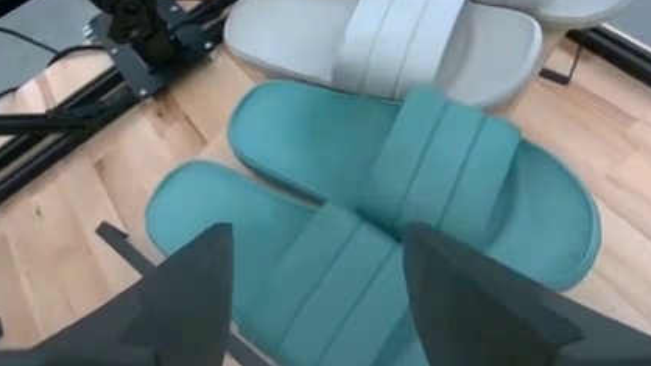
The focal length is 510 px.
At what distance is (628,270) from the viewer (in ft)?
1.515

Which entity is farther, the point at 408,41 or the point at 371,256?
the point at 408,41

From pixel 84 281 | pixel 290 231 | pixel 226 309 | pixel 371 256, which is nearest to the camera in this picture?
pixel 226 309

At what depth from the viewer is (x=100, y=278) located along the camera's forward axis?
0.560m

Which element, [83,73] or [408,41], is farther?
[83,73]

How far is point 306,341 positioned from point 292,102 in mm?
182

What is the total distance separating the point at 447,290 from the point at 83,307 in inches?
21.92

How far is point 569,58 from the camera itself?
1.860 feet

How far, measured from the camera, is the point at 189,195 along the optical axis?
0.375m

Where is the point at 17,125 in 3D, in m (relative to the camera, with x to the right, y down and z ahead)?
(-0.380, -0.070, 0.586)

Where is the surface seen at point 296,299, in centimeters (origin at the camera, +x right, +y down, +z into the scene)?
(-1.7, 6.5, 28.5)

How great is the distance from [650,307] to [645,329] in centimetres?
1.9

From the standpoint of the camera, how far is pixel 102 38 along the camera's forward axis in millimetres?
709

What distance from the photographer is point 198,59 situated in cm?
66.0

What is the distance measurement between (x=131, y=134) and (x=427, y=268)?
619mm

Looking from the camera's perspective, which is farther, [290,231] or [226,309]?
[290,231]

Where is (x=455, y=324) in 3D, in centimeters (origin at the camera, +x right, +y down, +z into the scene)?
(2.1, 2.3, 8.7)

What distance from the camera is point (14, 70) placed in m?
2.064

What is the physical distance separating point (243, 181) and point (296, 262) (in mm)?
99

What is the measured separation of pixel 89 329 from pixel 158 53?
63.6cm

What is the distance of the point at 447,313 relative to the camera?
90mm

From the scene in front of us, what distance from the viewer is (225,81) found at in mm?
651

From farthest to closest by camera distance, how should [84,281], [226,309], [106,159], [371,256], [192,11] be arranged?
[192,11] → [106,159] → [84,281] → [371,256] → [226,309]
